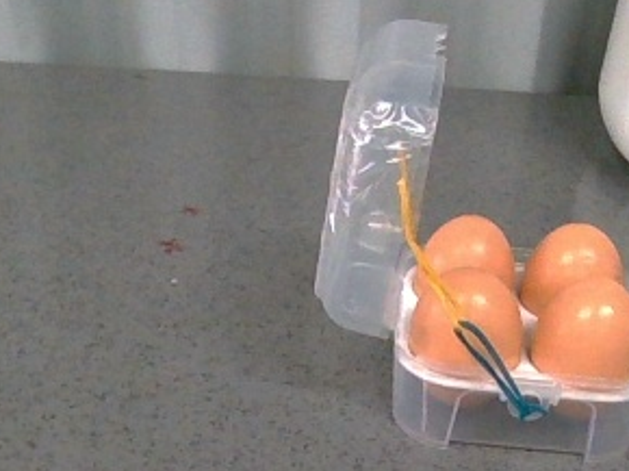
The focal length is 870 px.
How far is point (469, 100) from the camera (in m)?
0.726
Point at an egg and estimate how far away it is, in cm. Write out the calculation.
Position in the image: (575, 250)
Edge pixels: (524, 280), (612, 244)
Size in the image = √((612 − 524)² + (280 − 244)²) = 95 px
True size ≈ 3.8 cm
Distance from the camera = focal length × true size ÷ size in the image = 870 × 3.8 ÷ 95 = 34.8 cm
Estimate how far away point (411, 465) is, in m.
0.321
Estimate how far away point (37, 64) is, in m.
0.752
